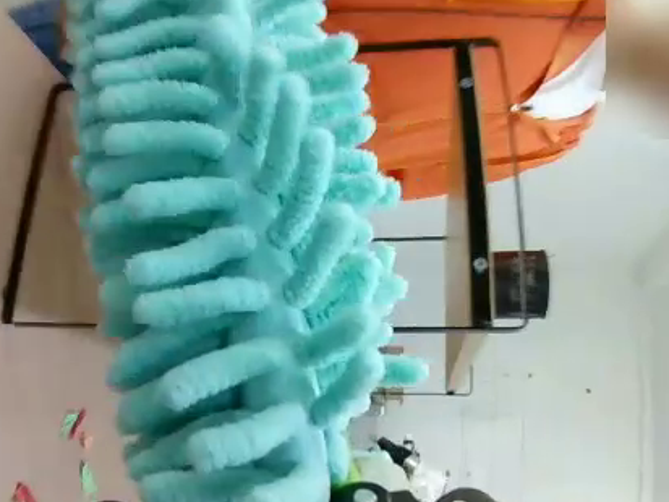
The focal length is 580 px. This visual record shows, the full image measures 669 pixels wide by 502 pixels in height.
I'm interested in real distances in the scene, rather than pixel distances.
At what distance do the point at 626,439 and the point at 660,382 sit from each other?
439mm

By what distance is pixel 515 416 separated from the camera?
372.1cm

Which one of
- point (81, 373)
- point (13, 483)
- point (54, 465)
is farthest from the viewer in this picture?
point (81, 373)

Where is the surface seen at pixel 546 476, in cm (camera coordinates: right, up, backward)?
(143.2, -145.7, -350.3)

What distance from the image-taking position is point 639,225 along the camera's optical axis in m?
3.527

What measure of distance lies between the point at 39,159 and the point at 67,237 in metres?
0.073

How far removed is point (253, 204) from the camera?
0.105 m

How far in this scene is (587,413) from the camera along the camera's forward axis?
11.844 ft

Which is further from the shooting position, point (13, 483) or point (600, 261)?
point (600, 261)

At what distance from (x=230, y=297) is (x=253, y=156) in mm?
27

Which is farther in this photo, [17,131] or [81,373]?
[81,373]

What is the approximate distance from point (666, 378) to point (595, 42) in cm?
347.6

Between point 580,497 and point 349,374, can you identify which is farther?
point 580,497

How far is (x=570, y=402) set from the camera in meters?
3.670

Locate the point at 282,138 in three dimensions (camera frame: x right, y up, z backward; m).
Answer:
(-0.009, 0.020, -0.104)

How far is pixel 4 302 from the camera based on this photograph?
1.256 feet

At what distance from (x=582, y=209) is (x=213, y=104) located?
3726 mm

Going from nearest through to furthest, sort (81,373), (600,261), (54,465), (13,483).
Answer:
1. (13,483)
2. (54,465)
3. (81,373)
4. (600,261)

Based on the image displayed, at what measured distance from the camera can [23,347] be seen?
15.81 inches

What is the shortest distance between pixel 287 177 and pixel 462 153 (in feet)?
0.928

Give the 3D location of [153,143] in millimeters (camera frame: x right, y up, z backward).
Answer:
(-33, 20, -103)

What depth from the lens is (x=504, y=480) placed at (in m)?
3.559

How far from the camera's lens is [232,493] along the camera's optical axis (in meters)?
0.091
